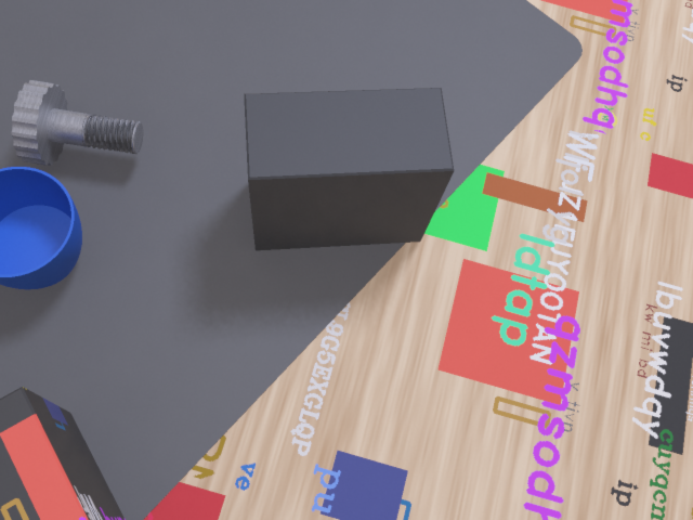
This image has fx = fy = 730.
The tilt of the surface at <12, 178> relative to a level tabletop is 87 degrees.
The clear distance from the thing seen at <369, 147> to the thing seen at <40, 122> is 5 cm.
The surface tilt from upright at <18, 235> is 90 degrees.
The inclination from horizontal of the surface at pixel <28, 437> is 0 degrees.
